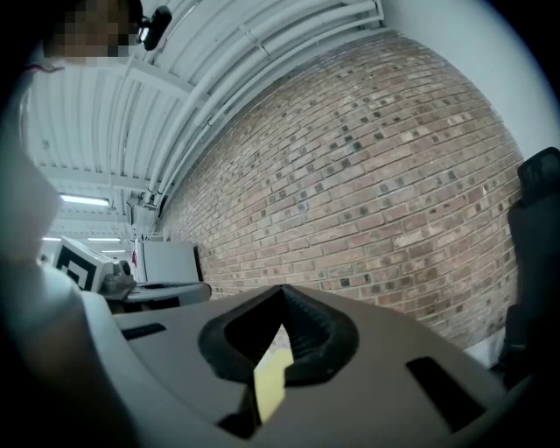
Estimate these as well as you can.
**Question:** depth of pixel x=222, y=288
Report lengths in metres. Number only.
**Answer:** 1.04

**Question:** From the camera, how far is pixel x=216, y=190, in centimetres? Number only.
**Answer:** 114

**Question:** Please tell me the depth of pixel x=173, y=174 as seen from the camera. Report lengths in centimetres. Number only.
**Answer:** 151

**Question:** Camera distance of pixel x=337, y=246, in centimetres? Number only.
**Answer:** 58

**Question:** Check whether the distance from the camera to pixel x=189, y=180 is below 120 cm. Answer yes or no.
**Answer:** No.

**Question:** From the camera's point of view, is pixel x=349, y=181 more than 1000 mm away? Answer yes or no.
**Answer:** No.

